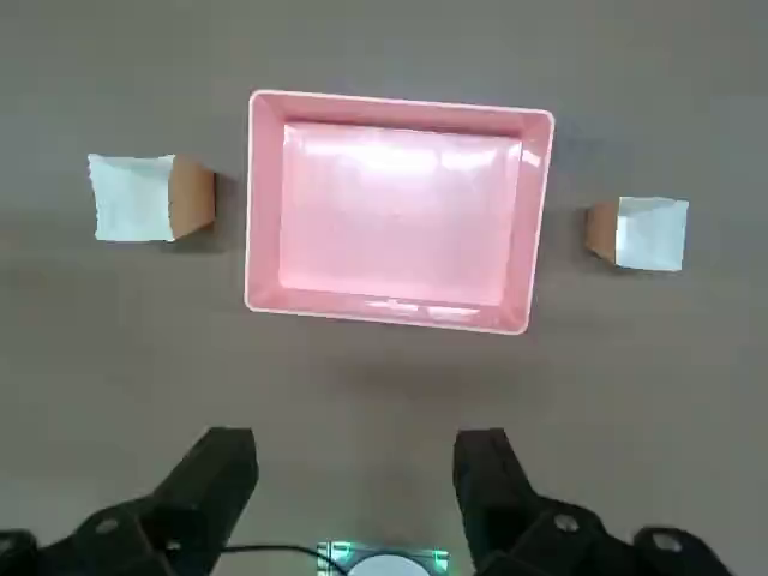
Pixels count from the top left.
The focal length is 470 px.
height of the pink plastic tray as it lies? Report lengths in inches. 3.3 inches
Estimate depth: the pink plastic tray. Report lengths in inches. 23.6 inches
